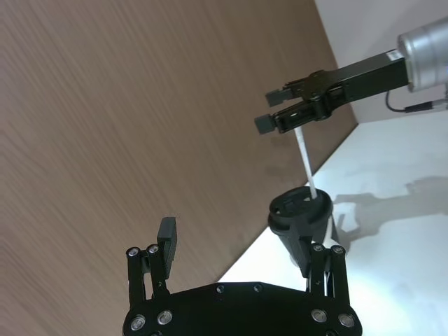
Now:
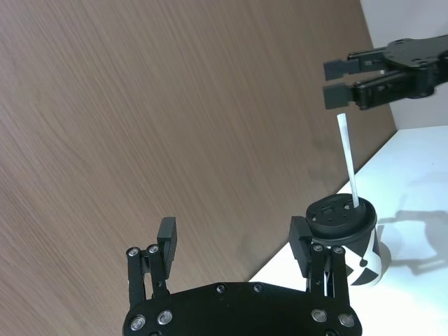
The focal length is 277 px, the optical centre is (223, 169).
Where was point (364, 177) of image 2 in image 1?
[326, 170]
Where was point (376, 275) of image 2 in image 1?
hidden
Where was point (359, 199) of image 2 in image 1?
[317, 190]
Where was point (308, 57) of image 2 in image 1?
[268, 58]
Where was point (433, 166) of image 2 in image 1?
[388, 156]
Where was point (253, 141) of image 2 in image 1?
[218, 141]
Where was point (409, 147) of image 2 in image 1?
[367, 139]
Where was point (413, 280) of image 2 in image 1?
[369, 262]
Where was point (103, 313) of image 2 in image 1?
[74, 321]
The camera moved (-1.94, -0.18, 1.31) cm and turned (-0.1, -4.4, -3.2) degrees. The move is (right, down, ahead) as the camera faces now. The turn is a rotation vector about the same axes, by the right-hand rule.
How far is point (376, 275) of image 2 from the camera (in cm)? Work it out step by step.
Match in image 1: hidden, so can't triangulate
Depth by eye ≈ 34.5 cm
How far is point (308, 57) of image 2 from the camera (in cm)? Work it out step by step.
Match in image 1: (268, 58)
Lens distortion: small
With the camera's turn undone = (268, 58) rotated by (0.1, 4.4, 3.2) degrees = (296, 59)
Parallax in x = 296 − 308 = -12 px
Pixels from centre = 296 − 223 = 73 px
Depth = (focal length × move right − pixels from centre × move ahead) ÷ parallax = (277 × (-1.94) − 73 × 1.31) ÷ (-12) = (-537.38 − 95.63) ÷ (-12) = -633.01 ÷ (-12) = 52.8 cm
